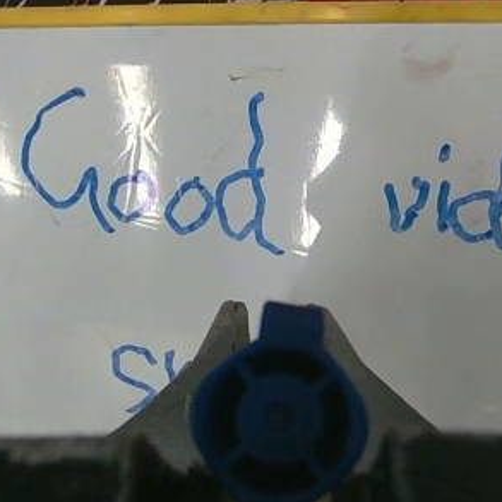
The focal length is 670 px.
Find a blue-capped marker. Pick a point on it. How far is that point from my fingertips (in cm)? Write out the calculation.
Where the fingertips would meet: pixel (281, 326), depth ≈ 14.9 cm
Blue-capped marker: pixel (280, 427), depth ≈ 7.0 cm
Forward = object depth - fingertip depth = 7.0 - 14.9 = -7.9 cm
Right of the fingertips ≈ 0.1 cm
Down from the fingertips ≈ 0.0 cm
Total distance = sqrt(forward^2 + right^2 + down^2) = sqrt((-7.9)^2 + 0.1^2 + 0.0^2) = 7.9 cm
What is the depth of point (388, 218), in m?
0.194
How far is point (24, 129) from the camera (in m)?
0.208
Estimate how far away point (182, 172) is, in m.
0.203
